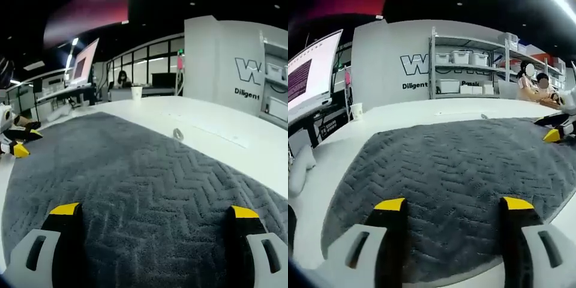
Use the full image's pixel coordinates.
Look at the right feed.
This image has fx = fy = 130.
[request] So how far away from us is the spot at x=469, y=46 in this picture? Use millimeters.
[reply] 2119
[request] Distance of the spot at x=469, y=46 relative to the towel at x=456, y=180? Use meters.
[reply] 3.045
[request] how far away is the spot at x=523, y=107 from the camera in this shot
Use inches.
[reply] 25.8
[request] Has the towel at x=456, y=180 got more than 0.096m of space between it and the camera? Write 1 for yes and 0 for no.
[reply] 1
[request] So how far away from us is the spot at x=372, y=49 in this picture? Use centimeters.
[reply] 189.8
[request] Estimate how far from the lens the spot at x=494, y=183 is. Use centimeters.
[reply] 13.3
